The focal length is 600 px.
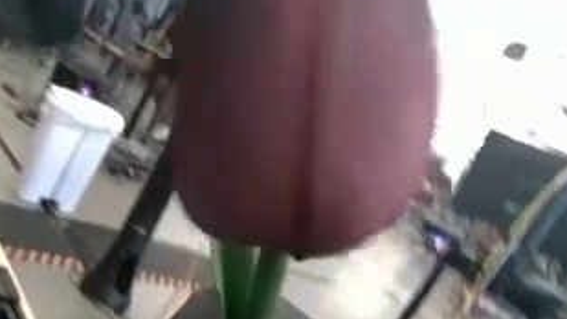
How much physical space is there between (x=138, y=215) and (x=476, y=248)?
1.507 metres

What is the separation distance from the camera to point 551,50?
4.037 m

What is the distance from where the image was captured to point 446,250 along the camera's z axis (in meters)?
2.902

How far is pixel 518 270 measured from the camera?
2601 mm

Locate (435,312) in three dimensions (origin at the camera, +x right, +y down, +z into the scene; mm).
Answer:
(941, 972, 3851)

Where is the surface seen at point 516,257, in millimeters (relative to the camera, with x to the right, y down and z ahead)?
(947, 414, 2605)

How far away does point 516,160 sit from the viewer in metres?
2.763

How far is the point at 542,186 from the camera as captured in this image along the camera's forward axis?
8.638 feet

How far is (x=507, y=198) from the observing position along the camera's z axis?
9.008 ft

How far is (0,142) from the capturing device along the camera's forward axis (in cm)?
367.4

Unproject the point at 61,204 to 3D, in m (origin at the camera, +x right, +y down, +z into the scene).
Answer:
(-1.277, 0.255, 3.252)

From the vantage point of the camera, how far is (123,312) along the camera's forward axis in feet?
8.391

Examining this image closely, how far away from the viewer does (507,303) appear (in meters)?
2.666
